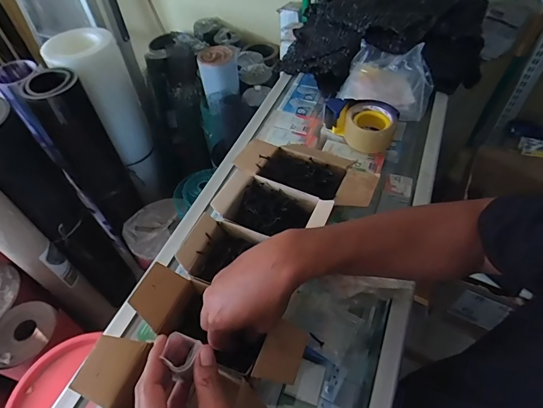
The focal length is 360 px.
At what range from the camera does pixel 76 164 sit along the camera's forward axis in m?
1.272

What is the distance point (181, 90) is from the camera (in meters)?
1.196

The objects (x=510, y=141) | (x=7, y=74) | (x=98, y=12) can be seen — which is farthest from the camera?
(x=98, y=12)

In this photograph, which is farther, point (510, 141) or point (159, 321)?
point (510, 141)

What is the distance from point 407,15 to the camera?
830 mm

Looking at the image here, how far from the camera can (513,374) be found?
0.952ft

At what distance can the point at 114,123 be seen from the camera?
1.391m

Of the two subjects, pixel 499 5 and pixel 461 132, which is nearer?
pixel 499 5

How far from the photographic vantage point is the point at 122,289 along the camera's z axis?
5.362 ft

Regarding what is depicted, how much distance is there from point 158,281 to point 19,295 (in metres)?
1.063

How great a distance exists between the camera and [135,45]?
5.397ft

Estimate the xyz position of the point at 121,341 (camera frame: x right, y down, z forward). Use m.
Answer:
(-0.170, 0.156, 0.405)

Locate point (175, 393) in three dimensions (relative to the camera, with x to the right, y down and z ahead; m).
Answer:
(-0.098, 0.194, 0.365)

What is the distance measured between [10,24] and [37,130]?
3.984ft

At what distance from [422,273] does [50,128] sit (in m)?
1.208

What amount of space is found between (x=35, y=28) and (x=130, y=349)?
1.933 metres

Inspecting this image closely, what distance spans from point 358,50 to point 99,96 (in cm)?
95.0

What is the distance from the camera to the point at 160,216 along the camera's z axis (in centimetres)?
131.5

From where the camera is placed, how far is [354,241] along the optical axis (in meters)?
0.373

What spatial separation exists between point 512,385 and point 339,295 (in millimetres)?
246

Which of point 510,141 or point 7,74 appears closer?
point 7,74

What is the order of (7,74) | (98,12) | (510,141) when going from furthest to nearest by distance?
(98,12) > (510,141) > (7,74)

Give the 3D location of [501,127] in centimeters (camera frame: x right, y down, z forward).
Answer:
(83.2, -27.7, 129.3)
